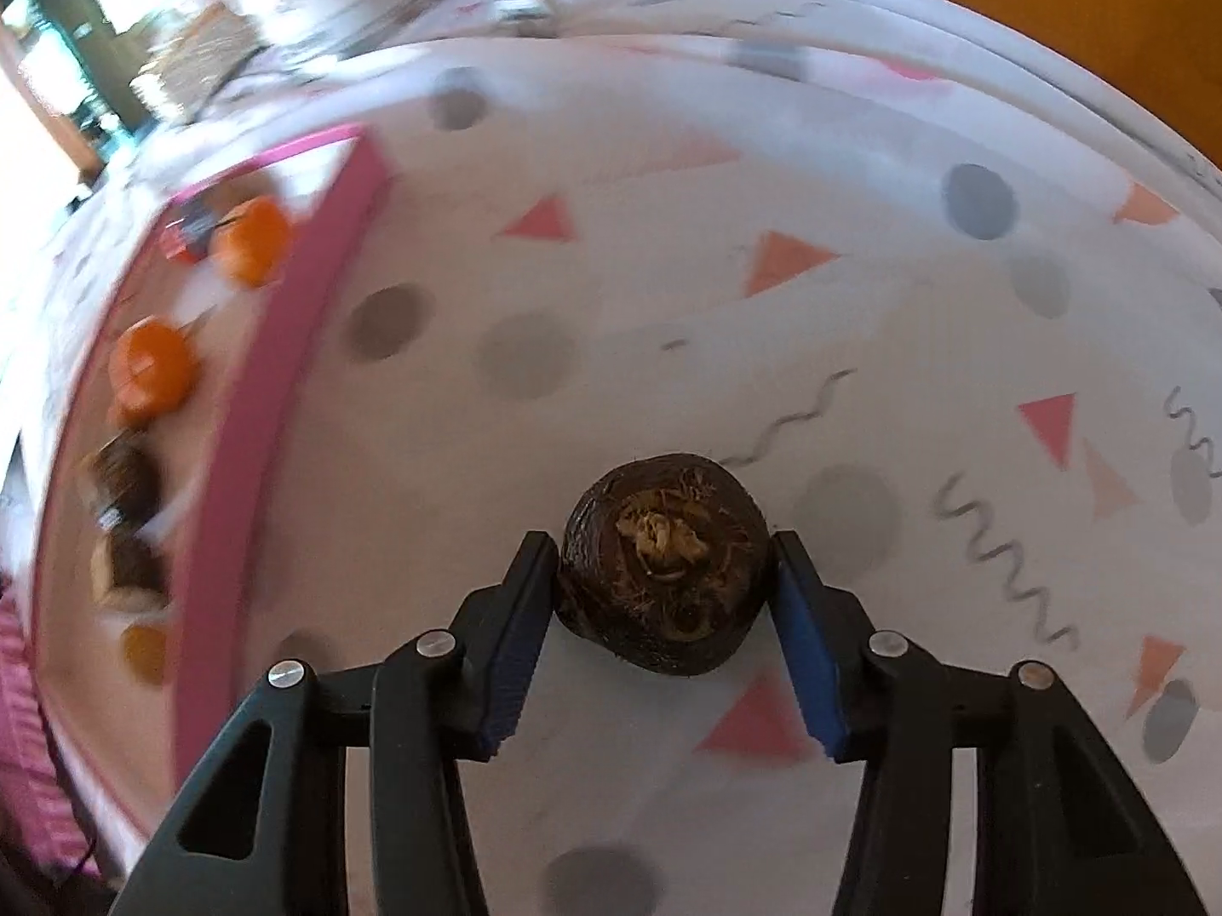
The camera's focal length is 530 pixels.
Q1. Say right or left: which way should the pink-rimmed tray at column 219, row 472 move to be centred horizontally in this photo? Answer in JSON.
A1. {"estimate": "right"}

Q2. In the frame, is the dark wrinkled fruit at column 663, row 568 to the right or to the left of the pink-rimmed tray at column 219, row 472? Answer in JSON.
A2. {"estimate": "right"}

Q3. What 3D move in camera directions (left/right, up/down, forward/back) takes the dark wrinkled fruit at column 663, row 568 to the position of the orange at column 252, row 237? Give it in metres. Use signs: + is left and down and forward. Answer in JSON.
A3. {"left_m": 0.161, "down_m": -0.097, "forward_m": 0.054}

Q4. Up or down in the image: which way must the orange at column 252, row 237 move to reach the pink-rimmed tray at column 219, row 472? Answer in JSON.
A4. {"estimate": "down"}

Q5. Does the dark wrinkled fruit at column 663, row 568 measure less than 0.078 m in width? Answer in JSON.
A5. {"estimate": true}

